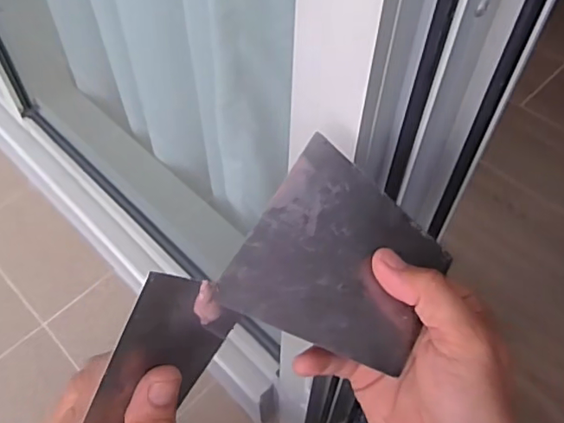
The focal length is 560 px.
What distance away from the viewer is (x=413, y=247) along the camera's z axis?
0.298m

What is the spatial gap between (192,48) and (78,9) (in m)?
0.334

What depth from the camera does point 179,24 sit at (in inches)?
25.97

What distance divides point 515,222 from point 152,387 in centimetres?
100.4

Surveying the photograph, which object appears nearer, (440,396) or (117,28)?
(440,396)

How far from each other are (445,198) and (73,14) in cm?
73.9

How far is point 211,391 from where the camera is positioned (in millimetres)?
925

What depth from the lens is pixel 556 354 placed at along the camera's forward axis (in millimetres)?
977

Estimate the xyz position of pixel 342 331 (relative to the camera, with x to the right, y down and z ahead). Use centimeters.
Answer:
(2.9, 5.8, 27.3)

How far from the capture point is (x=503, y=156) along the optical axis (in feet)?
4.202

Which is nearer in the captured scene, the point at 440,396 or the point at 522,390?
the point at 440,396

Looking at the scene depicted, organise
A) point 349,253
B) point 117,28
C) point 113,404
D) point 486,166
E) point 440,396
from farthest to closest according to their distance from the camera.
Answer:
point 486,166
point 117,28
point 349,253
point 440,396
point 113,404

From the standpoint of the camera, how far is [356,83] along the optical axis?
28.9 centimetres

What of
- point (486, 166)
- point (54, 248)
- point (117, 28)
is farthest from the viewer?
point (486, 166)

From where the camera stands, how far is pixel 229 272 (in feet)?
0.866

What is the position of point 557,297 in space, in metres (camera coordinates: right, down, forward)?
(0.488, 0.152, 1.023)

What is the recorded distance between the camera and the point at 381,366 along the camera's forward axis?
27.2cm

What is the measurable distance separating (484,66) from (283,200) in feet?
0.482

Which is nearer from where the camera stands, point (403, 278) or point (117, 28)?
point (403, 278)

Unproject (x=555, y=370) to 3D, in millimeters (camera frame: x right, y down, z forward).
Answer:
(459, 267, 969)

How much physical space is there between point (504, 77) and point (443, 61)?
47 millimetres

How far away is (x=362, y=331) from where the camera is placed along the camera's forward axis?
0.903ft

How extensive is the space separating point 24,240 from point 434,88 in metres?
0.998
